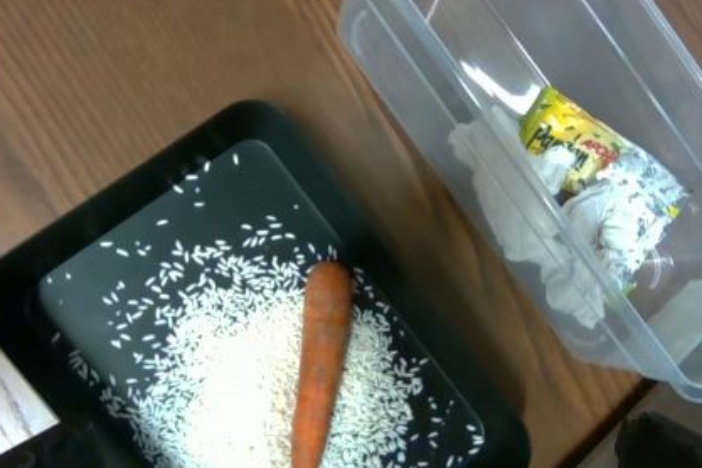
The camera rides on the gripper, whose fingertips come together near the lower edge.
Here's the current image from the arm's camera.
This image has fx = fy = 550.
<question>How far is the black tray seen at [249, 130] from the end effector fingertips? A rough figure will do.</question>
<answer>11 in</answer>
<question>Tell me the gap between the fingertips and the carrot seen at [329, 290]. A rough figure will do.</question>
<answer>9 in</answer>
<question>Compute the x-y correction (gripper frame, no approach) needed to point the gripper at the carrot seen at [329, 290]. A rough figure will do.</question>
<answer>left 1 in, down 3 in</answer>
